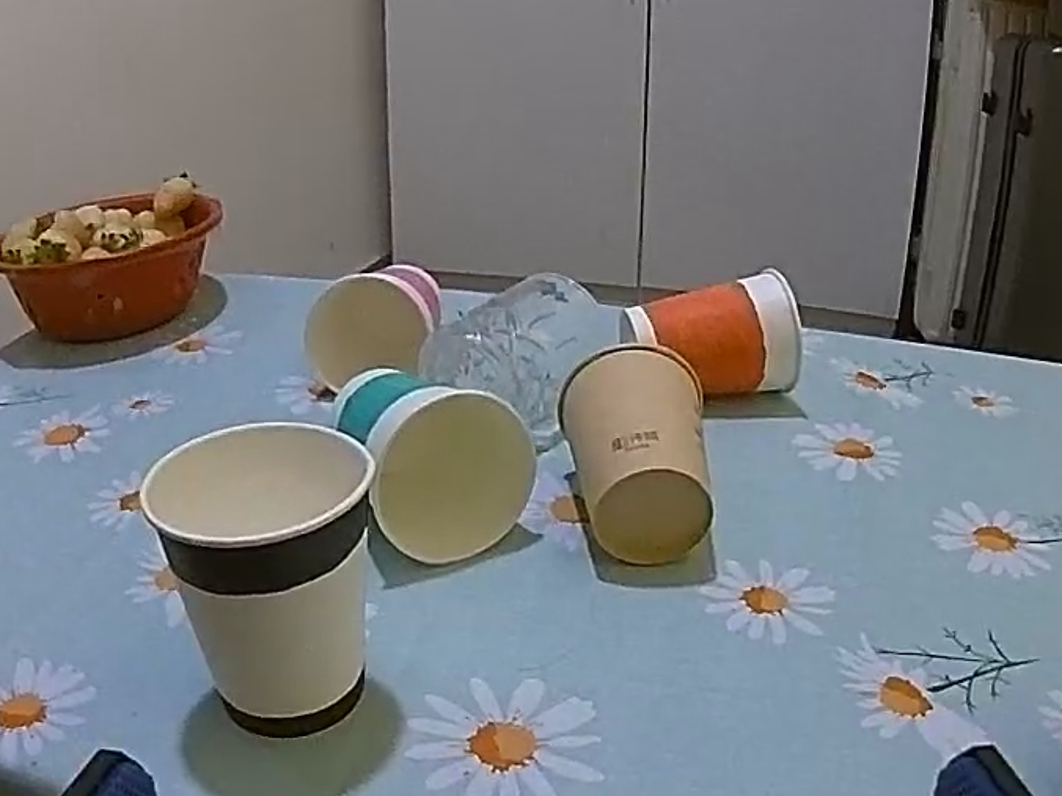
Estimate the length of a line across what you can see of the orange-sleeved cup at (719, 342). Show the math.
Real span ≈ 6.3 cm
Edge pixels: (706, 287), (732, 397)
Span in pixels = √((732 - 706)² + (397 - 287)²) = 113 px
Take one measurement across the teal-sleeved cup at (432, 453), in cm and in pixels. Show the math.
Real span ≈ 7.4 cm
Edge pixels: (406, 558), (450, 386)
Span in pixels = √((450 - 406)² + (558 - 386)²) = 178 px
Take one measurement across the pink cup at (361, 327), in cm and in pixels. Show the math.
Real span ≈ 8.2 cm
Edge pixels: (303, 342), (440, 307)
Span in pixels = √((440 - 303)² + (342 - 307)²) = 141 px
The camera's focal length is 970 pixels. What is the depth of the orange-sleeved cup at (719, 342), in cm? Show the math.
Distance = focal length × real span / span in pixels = 970 × 6.3 / 113 = 54.1 cm
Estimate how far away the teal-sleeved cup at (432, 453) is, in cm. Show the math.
Distance = focal length × real span / span in pixels = 970 × 7.4 / 178 = 40.3 cm
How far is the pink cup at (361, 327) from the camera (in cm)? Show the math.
Distance = focal length × real span / span in pixels = 970 × 8.2 / 141 = 56.4 cm
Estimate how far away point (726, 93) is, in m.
1.59
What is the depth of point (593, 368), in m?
0.44
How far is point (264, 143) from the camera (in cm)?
143.7
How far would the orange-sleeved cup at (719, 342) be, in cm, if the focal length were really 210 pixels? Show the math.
Distance = focal length × real span / span in pixels = 210 × 6.3 / 113 = 11.7 cm
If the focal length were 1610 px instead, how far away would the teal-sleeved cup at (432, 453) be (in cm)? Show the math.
Distance = focal length × real span / span in pixels = 1610 × 7.4 / 178 = 66.9 cm
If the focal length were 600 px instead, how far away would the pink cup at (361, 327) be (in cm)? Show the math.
Distance = focal length × real span / span in pixels = 600 × 8.2 / 141 = 34.9 cm
